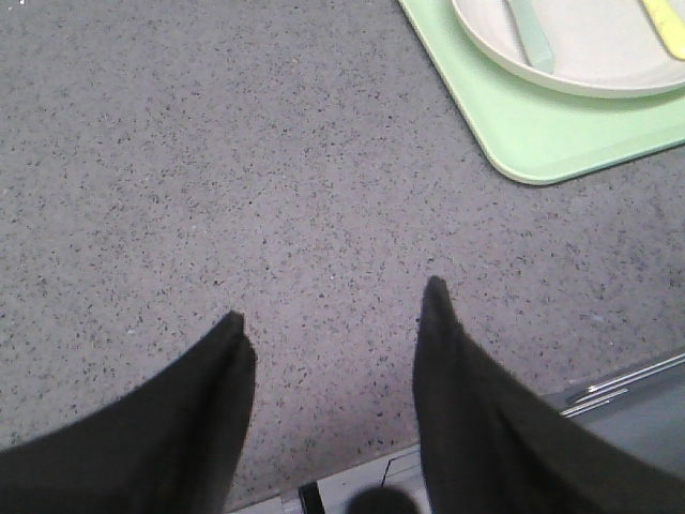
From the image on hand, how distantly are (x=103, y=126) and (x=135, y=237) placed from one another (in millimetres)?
105

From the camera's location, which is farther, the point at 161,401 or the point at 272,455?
the point at 272,455

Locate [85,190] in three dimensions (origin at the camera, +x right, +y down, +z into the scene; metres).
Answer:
(-0.181, -0.030, 0.371)

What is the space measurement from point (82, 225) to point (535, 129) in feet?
1.050

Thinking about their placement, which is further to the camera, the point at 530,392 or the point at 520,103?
the point at 520,103

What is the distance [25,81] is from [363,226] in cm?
30.5

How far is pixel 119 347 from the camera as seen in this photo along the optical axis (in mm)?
314

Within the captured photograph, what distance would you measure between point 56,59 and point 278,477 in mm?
375

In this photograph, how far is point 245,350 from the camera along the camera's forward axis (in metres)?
0.110

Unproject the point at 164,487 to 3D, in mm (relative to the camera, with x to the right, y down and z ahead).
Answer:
(-24, 34, 70)

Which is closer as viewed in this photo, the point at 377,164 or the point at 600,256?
the point at 600,256

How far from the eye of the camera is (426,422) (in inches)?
4.43

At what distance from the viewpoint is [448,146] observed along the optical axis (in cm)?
37.3

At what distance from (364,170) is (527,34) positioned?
0.577 feet

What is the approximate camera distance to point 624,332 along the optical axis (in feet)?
0.991

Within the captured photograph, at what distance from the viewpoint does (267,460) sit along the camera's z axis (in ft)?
0.917

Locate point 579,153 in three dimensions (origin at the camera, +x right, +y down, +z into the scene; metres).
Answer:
(0.162, -0.055, 0.362)

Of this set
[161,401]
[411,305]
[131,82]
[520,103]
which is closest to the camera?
[161,401]

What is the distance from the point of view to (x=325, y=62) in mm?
419

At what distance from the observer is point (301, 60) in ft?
1.382

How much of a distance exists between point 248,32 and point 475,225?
25.2cm

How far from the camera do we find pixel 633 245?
0.328m

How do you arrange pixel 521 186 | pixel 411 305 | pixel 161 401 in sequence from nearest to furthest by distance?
1. pixel 161 401
2. pixel 411 305
3. pixel 521 186
